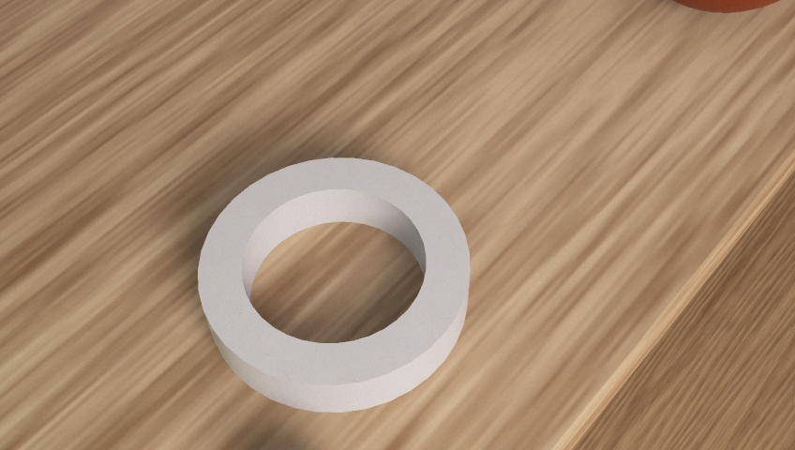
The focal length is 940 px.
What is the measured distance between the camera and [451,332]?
37.7 centimetres

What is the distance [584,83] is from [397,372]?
0.647 ft

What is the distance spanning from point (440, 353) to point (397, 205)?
6.8cm

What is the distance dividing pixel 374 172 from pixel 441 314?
7.8 centimetres

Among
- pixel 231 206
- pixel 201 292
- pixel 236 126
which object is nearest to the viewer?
pixel 201 292

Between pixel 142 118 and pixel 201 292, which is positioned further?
pixel 142 118

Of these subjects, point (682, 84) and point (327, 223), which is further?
point (682, 84)

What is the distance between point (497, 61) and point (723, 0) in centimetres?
11.5

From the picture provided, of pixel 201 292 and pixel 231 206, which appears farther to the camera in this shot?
pixel 231 206

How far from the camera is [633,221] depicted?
42.7 cm

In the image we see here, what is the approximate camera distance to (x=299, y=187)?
41.1 centimetres

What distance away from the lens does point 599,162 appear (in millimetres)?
447

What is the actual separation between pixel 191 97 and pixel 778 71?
0.30 metres

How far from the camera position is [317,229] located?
0.43 m

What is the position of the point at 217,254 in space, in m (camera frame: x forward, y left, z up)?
(0.392, 0.075, -0.012)

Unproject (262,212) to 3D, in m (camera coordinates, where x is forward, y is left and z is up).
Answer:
(0.404, 0.058, 0.005)

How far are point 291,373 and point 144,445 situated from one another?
0.216 ft

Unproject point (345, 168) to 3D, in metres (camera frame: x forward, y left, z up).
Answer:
(0.417, 0.023, 0.025)

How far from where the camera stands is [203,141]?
18.13 inches

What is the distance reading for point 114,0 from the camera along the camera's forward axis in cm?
52.2

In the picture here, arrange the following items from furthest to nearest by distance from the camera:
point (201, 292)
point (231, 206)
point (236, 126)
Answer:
point (236, 126) → point (231, 206) → point (201, 292)

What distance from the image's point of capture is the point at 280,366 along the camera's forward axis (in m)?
0.36

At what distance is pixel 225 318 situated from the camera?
374mm
